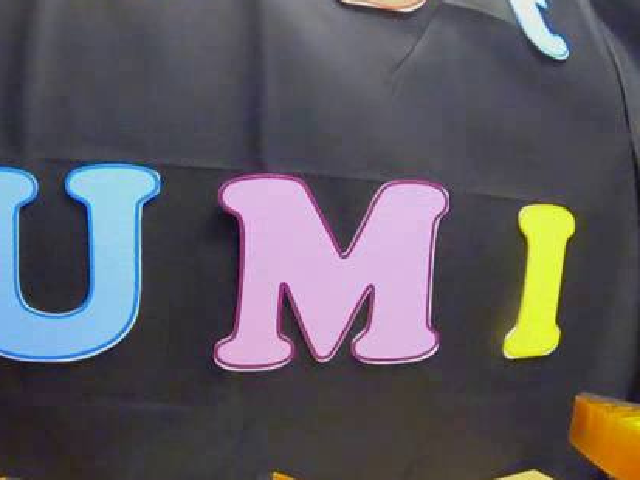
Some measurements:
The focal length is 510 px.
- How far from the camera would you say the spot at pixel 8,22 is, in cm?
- roughly 58.5 centimetres
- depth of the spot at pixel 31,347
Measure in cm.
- roughly 59.4 centimetres
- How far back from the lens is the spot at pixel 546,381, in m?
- roughly 0.868 metres
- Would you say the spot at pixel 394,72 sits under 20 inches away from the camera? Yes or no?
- no
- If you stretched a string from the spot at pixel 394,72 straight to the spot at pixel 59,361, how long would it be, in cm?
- roughly 74.4 centimetres
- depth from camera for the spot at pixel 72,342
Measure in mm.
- roughly 613 millimetres
